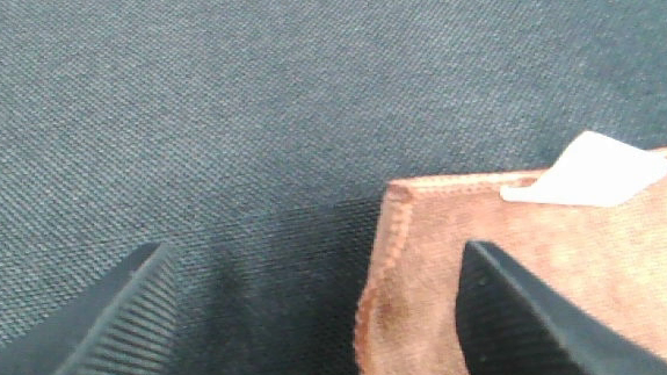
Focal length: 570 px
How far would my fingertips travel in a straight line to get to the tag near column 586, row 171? Roughly 99mm.
